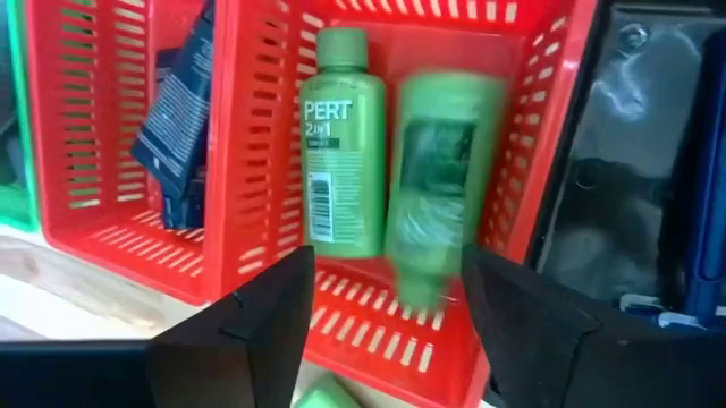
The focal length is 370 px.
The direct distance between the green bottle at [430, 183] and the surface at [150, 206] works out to 18.6 cm.
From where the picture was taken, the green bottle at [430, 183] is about 14.1 cm away.
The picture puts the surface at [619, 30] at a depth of 13.3 cm.
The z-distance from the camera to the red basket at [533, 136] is 10.7 cm.
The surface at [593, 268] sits 15.2 cm from the camera.
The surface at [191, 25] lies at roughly 20.3 cm from the camera.
